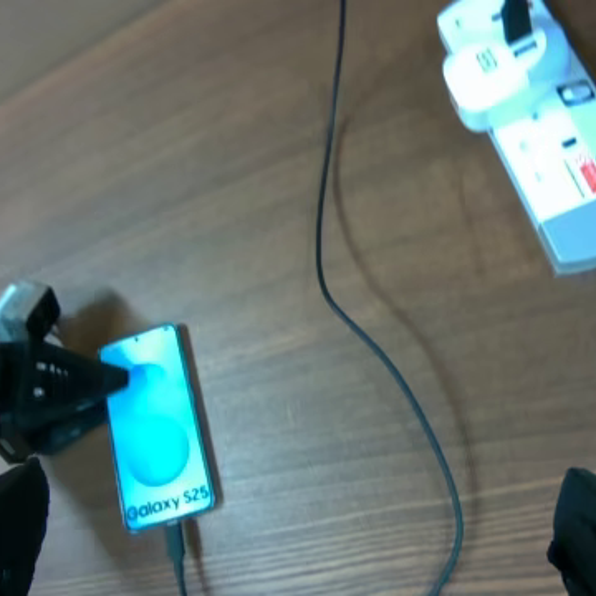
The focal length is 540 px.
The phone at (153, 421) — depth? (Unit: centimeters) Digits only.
40.9
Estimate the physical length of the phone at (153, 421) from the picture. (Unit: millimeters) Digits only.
144
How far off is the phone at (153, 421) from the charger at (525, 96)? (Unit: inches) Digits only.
13.3
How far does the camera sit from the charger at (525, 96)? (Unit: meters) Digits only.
0.317
